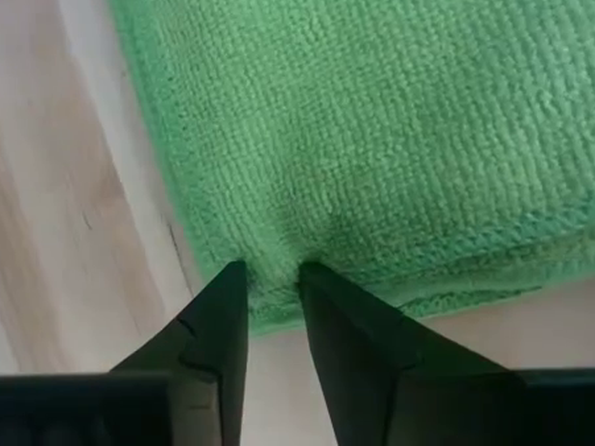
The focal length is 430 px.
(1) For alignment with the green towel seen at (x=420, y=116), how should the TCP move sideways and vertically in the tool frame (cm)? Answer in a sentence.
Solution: The lateral and vertical move bringing the gripper in line with the green towel seen at (x=420, y=116) is 3.0 centimeters to the right and 4.1 centimeters up.
